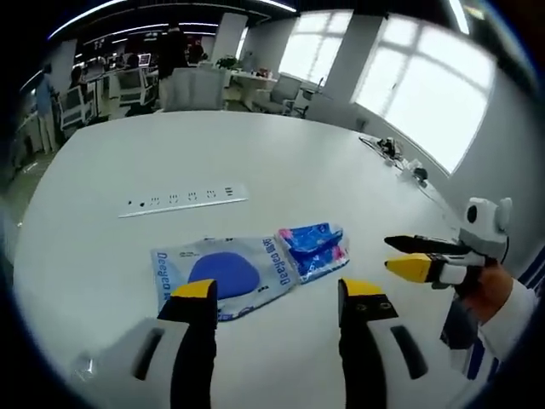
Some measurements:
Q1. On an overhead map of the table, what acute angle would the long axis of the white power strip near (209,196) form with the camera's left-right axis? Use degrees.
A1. 26°.

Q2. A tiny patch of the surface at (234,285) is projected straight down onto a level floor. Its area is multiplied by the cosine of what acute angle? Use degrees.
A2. 4°.

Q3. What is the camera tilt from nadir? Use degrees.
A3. 47°.

